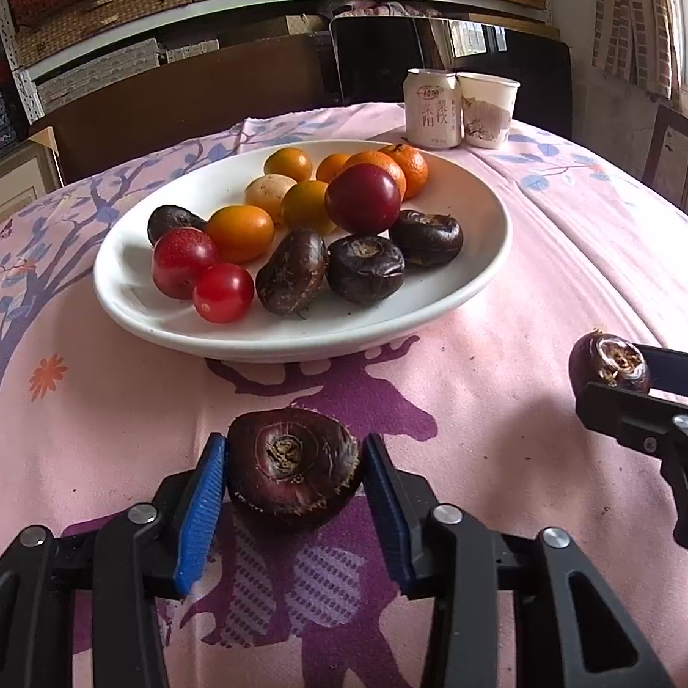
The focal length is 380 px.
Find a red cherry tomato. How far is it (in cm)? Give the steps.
Position in the image: (225, 289)
Edge pixels: (193, 293), (253, 293)
Size in pixels = 253 − 193 = 60 px
Physical size ≈ 2.8 cm
Depth = focal length × physical size ÷ size in pixels = 380 × 2.8 ÷ 60 = 17.7 cm
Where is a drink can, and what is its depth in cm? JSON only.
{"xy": [432, 115], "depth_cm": 32.1}
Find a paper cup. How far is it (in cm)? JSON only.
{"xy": [487, 99], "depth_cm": 29.4}
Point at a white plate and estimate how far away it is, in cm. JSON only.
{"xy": [463, 195], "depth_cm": 22.2}
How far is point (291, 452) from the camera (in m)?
0.110
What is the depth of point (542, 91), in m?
0.982
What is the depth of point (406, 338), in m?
0.173
